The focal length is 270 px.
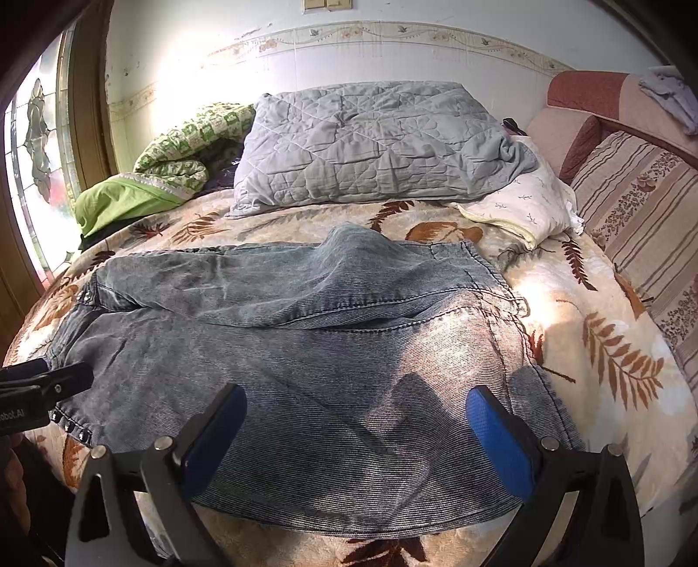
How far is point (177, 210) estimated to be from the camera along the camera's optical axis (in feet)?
1.769

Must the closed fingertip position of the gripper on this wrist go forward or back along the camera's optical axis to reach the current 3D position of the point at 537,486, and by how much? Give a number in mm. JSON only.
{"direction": "back", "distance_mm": 83}

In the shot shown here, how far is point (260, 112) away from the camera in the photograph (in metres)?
0.506

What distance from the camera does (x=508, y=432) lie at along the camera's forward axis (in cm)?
7.1

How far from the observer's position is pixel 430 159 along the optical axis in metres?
0.414

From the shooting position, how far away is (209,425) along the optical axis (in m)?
0.074

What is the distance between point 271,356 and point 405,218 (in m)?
0.332

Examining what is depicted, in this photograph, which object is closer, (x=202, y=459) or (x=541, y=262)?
(x=202, y=459)

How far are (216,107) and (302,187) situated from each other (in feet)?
1.770

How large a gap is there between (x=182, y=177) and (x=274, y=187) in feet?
0.980

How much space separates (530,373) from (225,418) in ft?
0.682

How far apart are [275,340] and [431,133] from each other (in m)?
0.453

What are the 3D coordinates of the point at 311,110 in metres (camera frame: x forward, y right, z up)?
(0.484, -0.096, 0.448)

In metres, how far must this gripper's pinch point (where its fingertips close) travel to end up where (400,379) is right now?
0.069

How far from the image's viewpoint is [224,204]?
556 millimetres

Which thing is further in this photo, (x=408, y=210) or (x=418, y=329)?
(x=408, y=210)

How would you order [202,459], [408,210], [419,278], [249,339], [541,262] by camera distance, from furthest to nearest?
[408,210] → [541,262] → [419,278] → [249,339] → [202,459]

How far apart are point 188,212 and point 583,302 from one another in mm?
790

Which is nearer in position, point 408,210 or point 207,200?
point 408,210

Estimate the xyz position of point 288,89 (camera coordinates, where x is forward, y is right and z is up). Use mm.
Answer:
(656, -219, 729)

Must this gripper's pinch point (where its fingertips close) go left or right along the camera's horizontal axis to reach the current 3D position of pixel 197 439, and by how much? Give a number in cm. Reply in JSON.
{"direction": "left", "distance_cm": 5.0}

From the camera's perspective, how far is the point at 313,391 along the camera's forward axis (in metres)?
0.181

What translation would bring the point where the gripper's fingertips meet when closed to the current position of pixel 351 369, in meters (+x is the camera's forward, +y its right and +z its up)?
(0.067, -0.003, -0.010)

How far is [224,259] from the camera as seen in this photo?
1.018 ft

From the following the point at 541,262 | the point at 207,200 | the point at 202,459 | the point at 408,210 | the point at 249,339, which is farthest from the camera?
the point at 207,200

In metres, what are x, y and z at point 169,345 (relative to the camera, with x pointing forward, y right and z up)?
(0.211, -0.176, -0.036)

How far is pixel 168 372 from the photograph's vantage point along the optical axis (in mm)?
189
